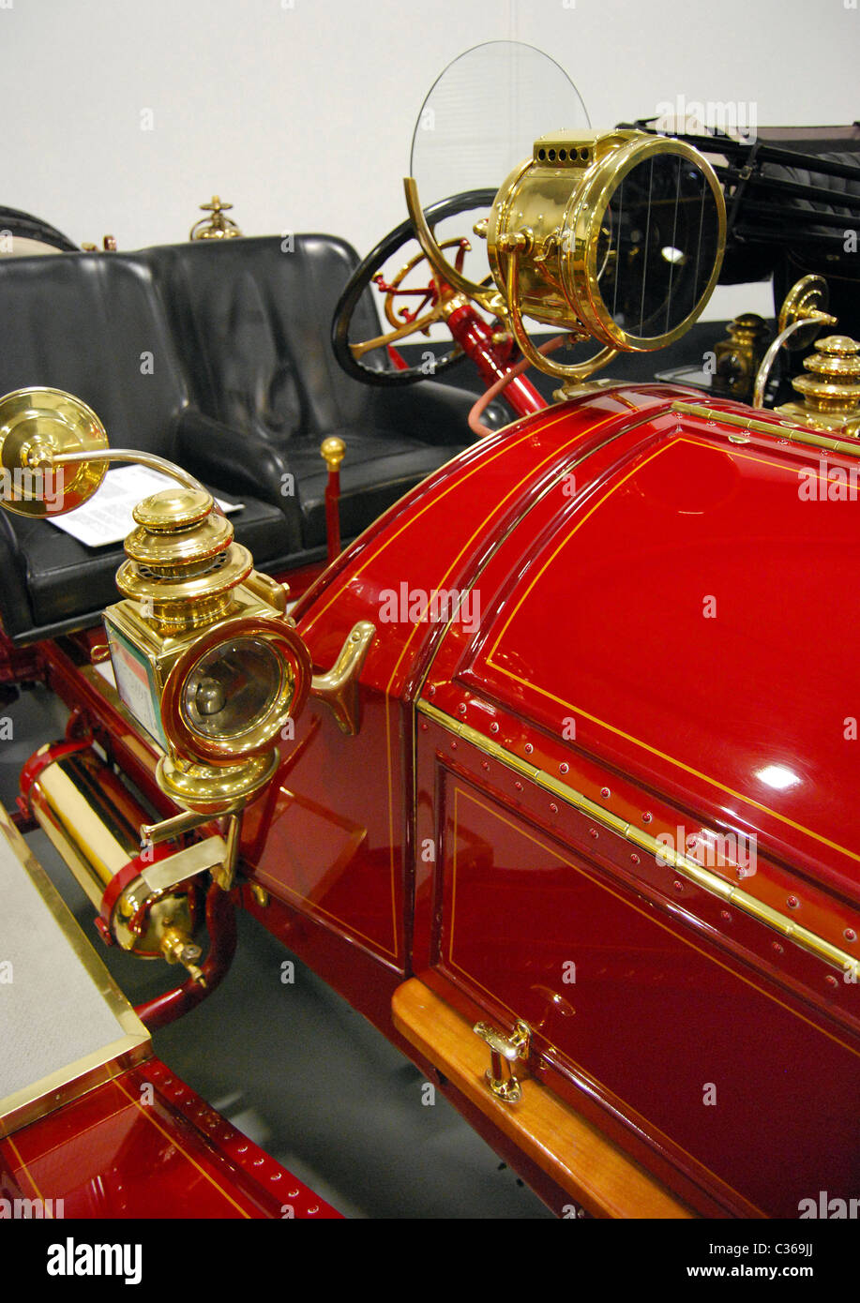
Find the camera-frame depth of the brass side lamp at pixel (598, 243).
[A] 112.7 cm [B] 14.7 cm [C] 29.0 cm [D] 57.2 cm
A
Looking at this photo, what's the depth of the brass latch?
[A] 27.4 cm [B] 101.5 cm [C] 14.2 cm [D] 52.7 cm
B
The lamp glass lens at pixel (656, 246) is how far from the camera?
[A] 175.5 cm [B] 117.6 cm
B
